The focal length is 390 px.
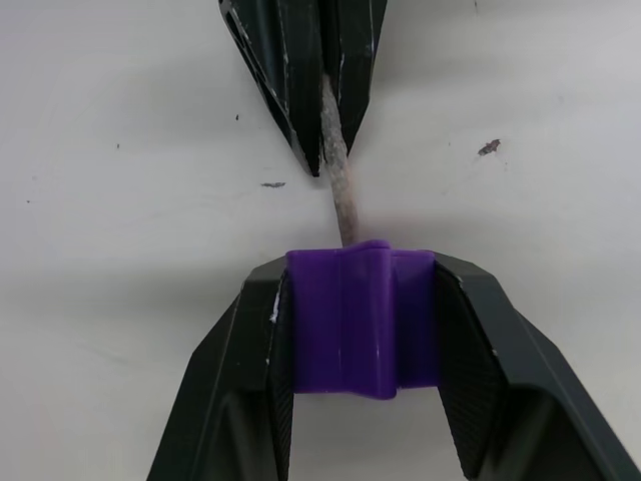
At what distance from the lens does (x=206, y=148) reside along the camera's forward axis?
4.15 inches

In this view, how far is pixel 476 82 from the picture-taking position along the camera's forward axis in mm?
112

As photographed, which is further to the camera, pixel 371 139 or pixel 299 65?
pixel 371 139

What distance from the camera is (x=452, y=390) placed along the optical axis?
0.074m

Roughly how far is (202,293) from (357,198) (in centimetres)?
4.7

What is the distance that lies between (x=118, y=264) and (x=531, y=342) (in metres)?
0.093

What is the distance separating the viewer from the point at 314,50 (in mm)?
80

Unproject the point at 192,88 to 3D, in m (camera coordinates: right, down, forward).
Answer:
(-0.035, -0.041, 0.107)

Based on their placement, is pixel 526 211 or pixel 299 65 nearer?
pixel 299 65

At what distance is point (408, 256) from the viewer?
84mm

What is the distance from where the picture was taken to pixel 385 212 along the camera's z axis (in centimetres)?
10.5

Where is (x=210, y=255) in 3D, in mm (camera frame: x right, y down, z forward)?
(-28, 4, 101)

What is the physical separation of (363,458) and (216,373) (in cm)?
2.8

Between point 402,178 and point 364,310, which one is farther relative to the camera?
point 402,178

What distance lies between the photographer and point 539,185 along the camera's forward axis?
10.9 centimetres

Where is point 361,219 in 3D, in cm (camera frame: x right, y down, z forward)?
(1.1, -0.5, 10.4)

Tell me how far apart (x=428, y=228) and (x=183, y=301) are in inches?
2.60

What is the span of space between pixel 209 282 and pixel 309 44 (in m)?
0.061

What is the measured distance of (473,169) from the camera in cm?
10.8

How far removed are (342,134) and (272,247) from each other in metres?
0.033

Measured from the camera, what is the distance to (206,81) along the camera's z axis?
0.353 ft
